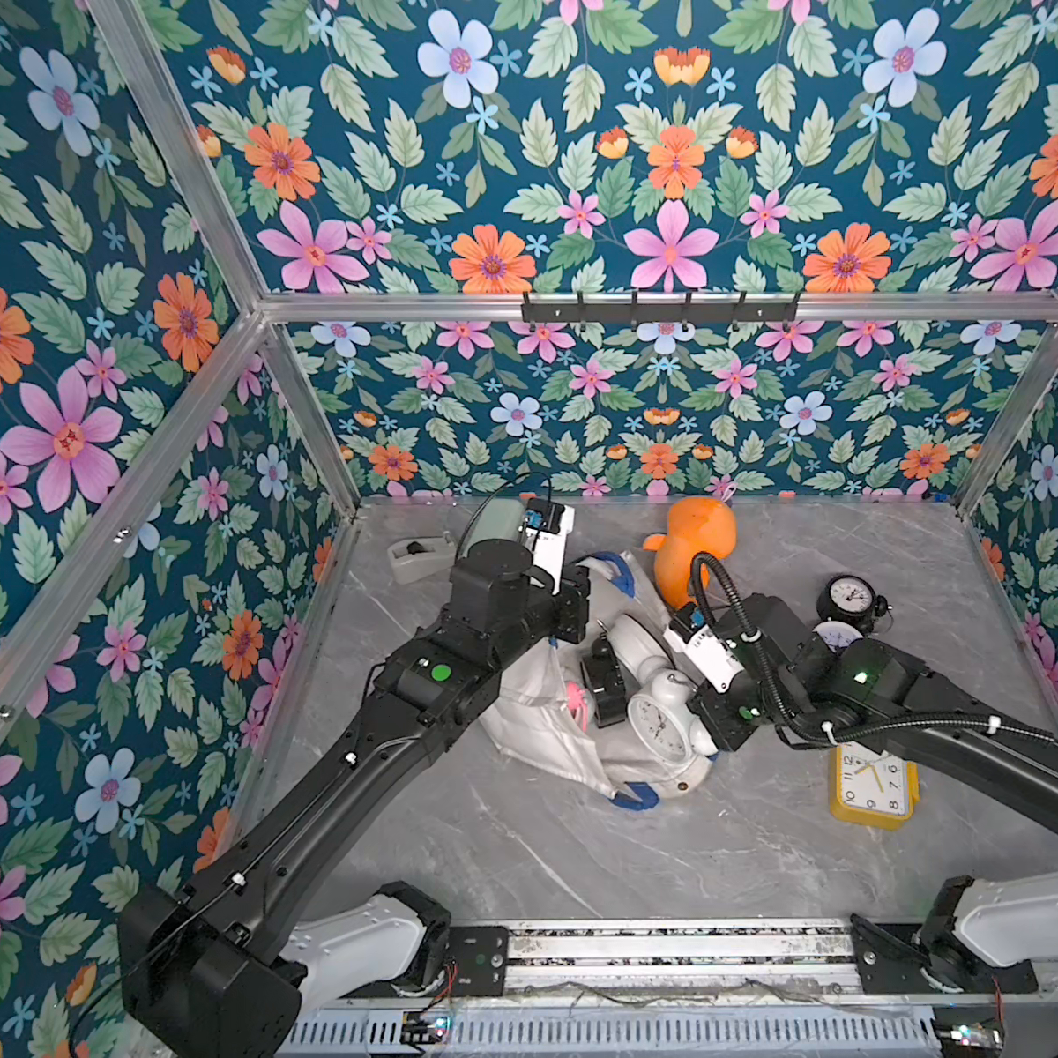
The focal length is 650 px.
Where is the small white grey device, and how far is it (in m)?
(412, 563), 1.093 m
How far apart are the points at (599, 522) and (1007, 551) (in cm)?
73.5
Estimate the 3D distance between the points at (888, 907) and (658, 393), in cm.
81.7
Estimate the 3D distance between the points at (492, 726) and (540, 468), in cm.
52.4
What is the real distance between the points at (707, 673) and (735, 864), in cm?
32.6
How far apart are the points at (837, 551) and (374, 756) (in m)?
0.90
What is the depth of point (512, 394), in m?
1.09
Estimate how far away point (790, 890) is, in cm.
81.2
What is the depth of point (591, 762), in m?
0.75
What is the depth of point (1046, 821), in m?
0.46
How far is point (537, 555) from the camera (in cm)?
64.3
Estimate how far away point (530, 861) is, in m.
0.83
